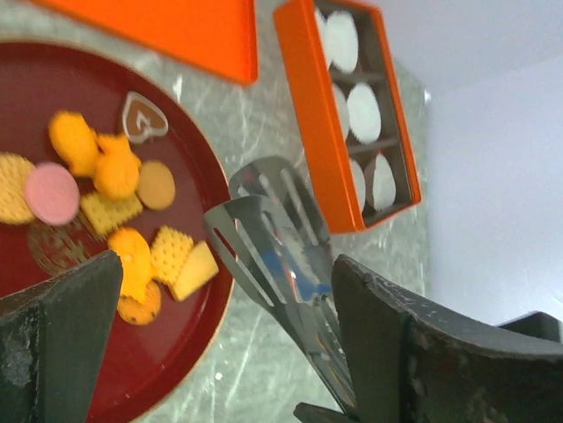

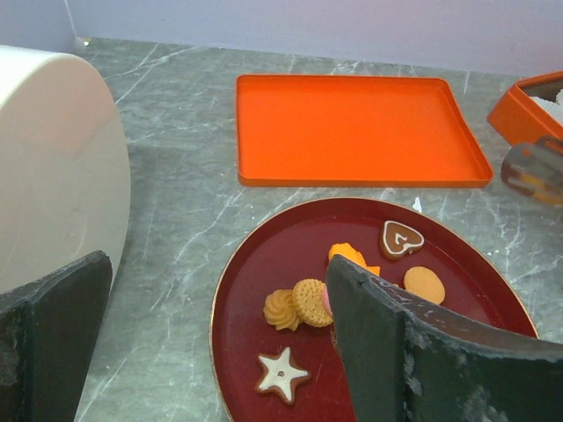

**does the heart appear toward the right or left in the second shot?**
right

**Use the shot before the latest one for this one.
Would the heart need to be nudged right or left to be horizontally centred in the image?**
right

